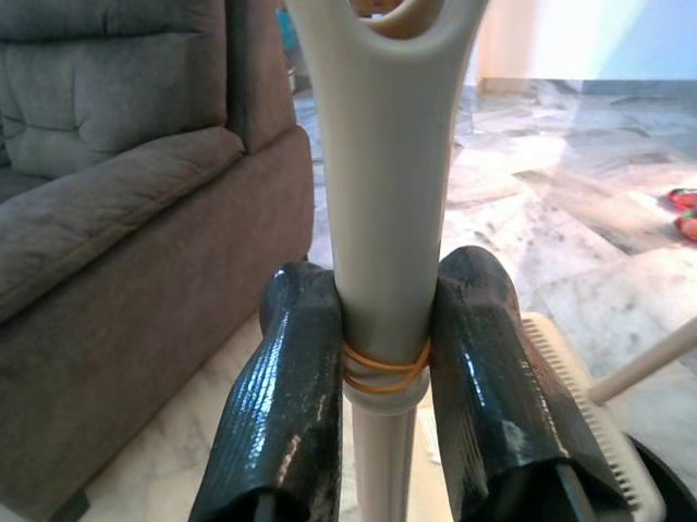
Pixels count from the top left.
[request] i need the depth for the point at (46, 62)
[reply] Roughly 95.6 centimetres from the viewpoint.
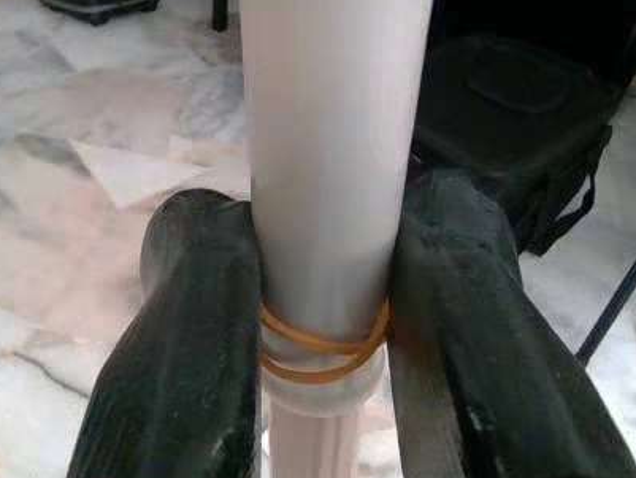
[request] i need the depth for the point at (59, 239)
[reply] Roughly 108.0 centimetres from the viewpoint.
